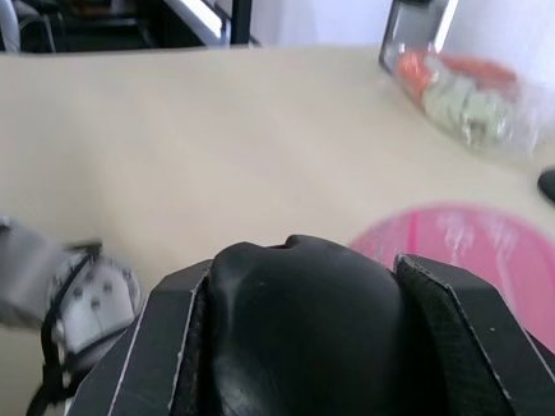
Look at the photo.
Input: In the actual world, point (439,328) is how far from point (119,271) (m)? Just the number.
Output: 0.260
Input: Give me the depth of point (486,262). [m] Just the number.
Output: 0.252
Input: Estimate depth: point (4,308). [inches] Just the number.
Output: 11.1
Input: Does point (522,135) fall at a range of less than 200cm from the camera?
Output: yep
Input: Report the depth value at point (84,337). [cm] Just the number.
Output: 26.9
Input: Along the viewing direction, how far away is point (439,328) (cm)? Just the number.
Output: 7.4
